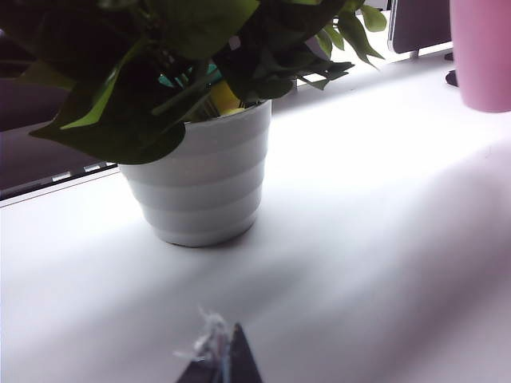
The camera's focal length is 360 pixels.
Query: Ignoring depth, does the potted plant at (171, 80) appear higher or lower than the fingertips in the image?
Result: Higher
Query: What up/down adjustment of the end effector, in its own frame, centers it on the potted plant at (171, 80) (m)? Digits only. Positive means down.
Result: -0.031
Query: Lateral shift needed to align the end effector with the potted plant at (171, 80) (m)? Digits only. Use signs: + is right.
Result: -0.048
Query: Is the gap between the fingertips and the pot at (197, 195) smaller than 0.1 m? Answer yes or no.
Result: No
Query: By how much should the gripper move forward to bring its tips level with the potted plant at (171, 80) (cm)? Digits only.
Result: 16.3
